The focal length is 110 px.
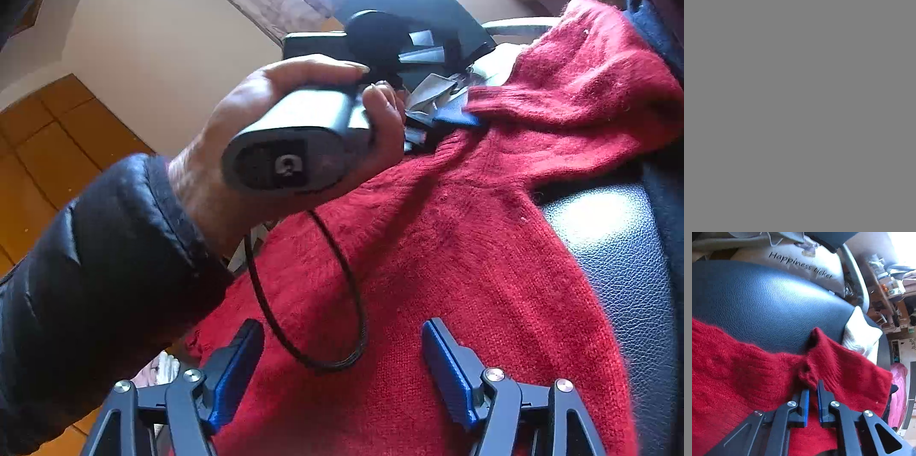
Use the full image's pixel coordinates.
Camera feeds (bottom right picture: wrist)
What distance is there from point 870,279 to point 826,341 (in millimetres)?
913

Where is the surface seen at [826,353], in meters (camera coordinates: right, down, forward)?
(0.028, 0.011, 0.133)

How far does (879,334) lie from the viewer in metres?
0.268

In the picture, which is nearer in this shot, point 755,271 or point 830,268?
point 755,271

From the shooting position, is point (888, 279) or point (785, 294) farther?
point (888, 279)

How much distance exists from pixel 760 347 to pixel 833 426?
104mm

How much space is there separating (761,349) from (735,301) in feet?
0.220

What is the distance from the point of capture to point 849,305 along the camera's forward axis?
25.3cm

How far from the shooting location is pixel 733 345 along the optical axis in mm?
98

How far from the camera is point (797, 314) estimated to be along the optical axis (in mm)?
151

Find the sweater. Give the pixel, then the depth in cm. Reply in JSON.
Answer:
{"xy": [851, 369], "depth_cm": 13.7}

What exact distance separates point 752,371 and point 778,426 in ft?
0.223

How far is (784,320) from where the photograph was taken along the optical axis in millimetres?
138

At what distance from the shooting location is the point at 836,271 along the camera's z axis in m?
0.412

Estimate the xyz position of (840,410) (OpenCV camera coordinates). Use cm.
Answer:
(2.6, 4.7, 6.5)

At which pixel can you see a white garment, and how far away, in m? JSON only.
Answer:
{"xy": [860, 338], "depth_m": 0.211}

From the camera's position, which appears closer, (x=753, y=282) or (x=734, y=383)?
(x=734, y=383)

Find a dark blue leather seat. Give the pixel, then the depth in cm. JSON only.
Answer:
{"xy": [758, 300], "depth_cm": 12.0}

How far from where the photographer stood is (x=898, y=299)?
1.022 meters

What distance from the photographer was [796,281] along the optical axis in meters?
0.163
